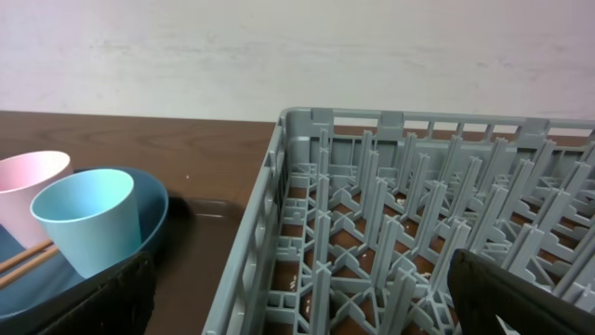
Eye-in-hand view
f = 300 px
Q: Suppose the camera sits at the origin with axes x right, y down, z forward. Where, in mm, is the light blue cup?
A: (-197, 40, 280)
